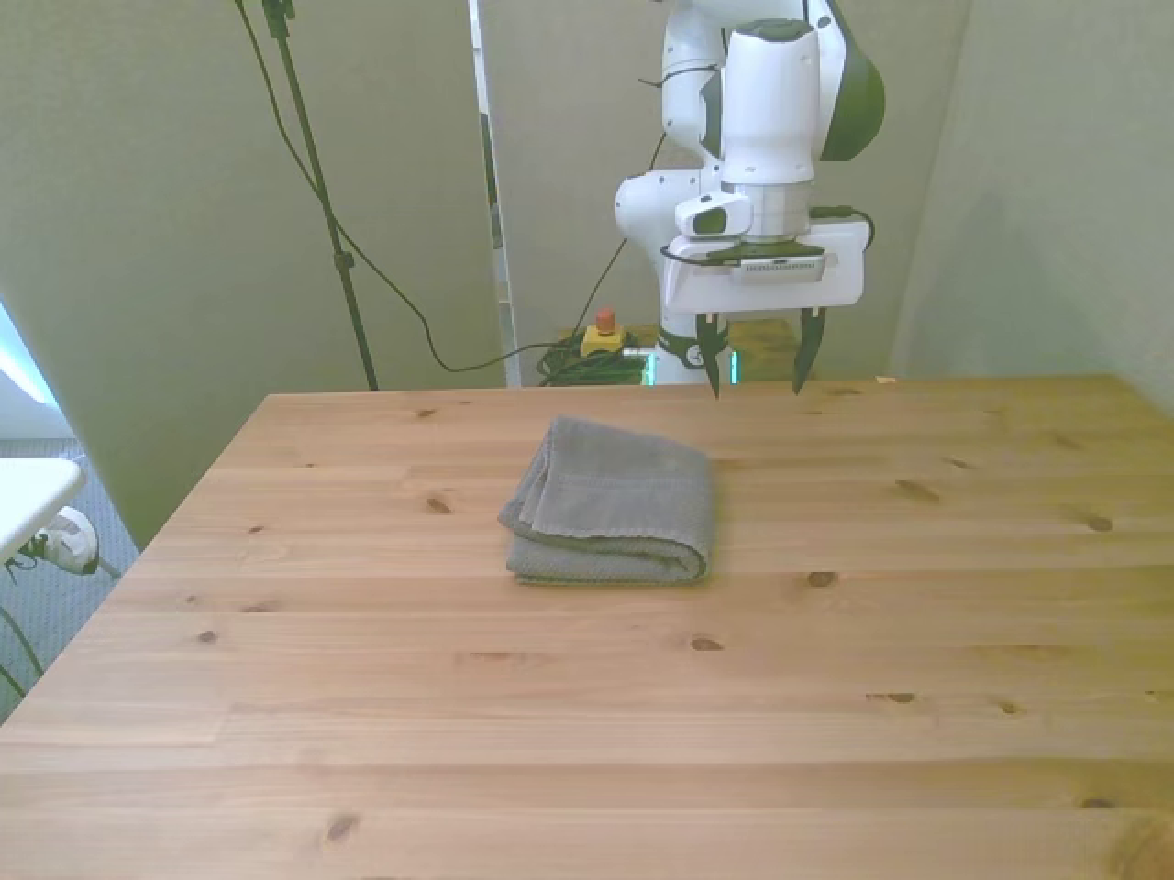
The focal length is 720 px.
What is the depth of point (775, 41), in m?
0.604
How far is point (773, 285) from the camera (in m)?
0.715
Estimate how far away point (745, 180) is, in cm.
65.5
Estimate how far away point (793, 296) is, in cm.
72.0
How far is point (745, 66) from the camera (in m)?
0.617
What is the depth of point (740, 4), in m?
0.804
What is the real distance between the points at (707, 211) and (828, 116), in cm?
15.8
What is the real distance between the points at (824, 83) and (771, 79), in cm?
11.4
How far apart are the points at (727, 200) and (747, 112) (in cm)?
7.7
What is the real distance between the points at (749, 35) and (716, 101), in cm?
7.2
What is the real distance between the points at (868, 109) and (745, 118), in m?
0.150
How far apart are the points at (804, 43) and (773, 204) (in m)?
0.129
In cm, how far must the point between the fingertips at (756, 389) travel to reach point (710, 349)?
7.6
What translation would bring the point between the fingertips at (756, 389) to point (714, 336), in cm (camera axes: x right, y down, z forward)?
-5.3, -5.2, -3.9
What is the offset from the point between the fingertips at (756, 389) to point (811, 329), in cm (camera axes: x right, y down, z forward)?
4.6, -5.9, -4.4
